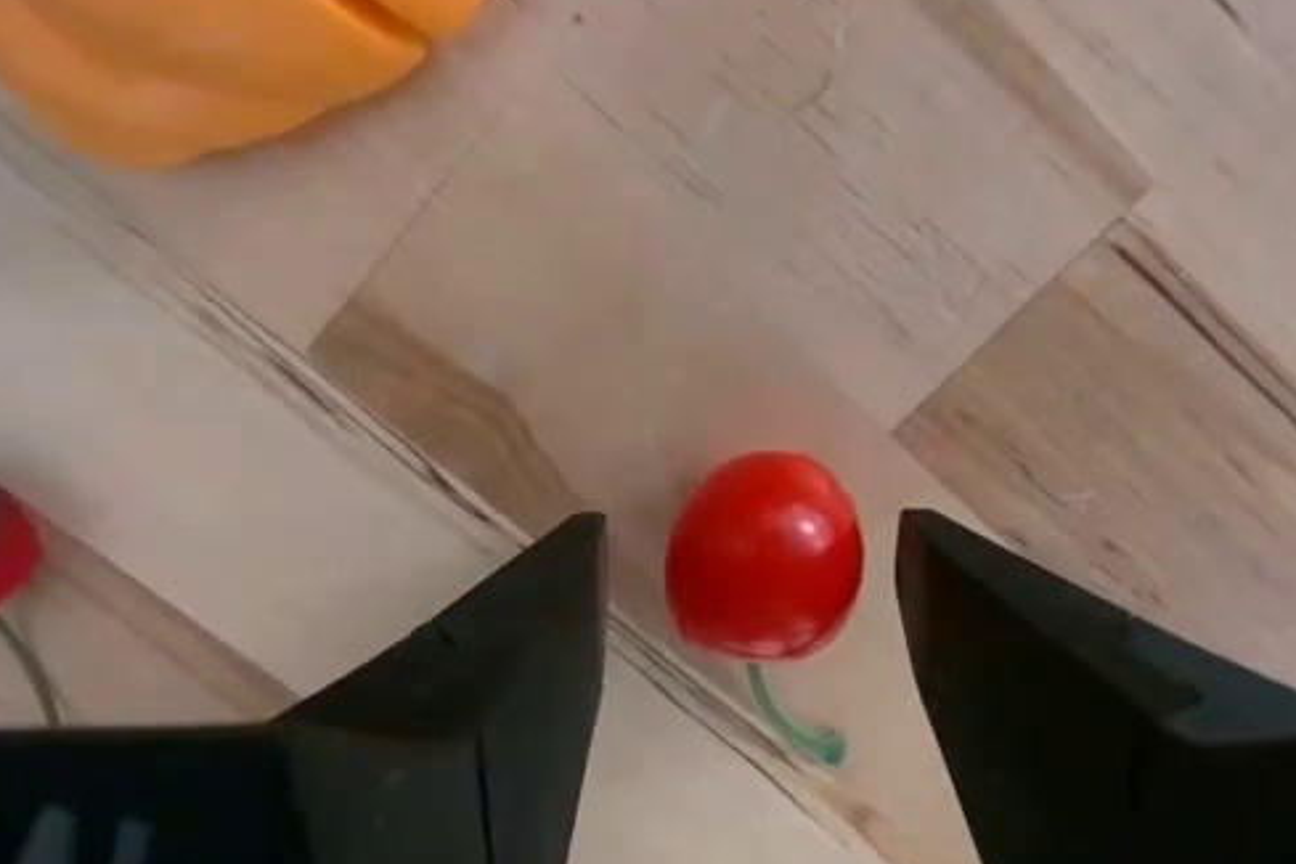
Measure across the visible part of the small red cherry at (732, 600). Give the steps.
Real size ≈ 2.2 cm
Edges: (667, 594), (851, 613)
Size in the image = √((851 - 667)² + (613 - 594)²) = 185 px
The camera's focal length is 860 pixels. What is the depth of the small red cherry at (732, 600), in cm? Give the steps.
Depth = focal length × real size / size in the image = 860 × 2.2 / 185 = 10.2 cm
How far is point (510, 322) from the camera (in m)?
0.108
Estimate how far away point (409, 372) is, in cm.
11.0
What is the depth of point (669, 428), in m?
0.112
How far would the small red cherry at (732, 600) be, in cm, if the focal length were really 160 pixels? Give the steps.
Depth = focal length × real size / size in the image = 160 × 2.2 / 185 = 1.9 cm
